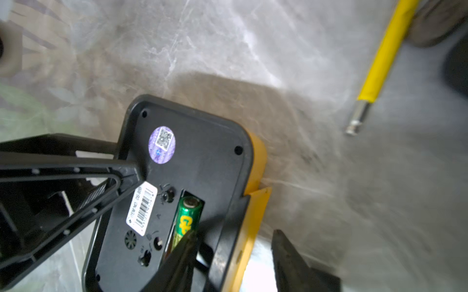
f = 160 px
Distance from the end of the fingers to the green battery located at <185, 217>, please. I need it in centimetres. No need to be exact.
3
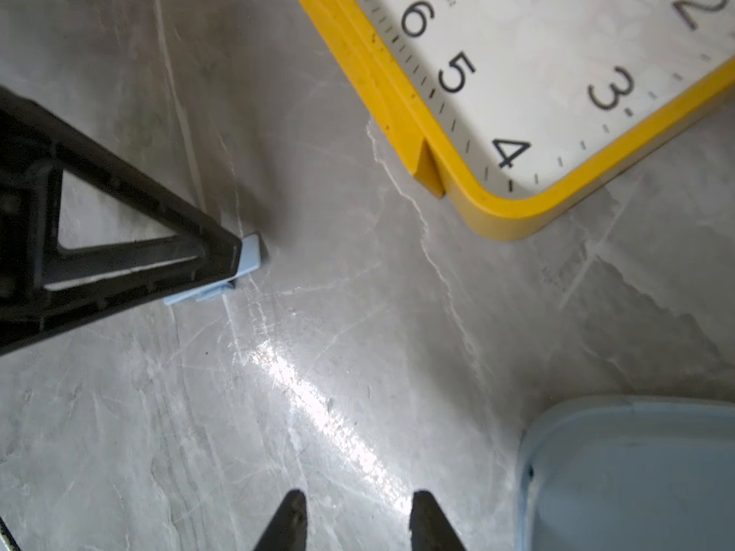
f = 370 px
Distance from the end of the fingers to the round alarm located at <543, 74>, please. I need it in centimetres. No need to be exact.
13
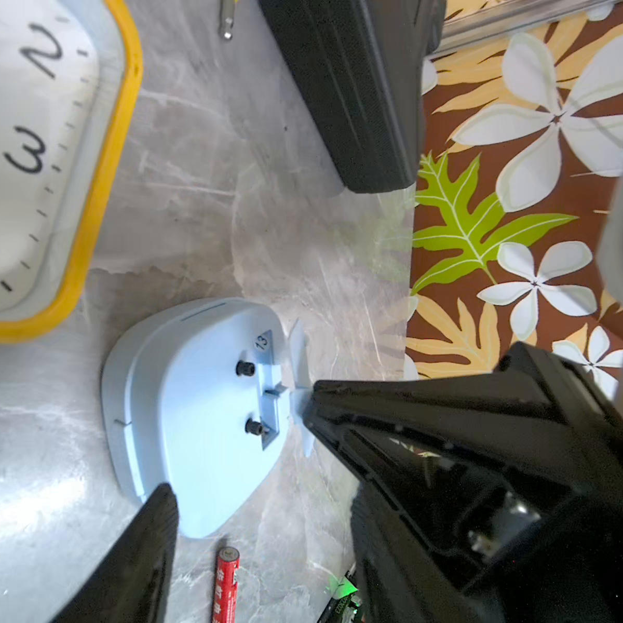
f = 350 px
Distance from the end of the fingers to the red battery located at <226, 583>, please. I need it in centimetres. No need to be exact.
16
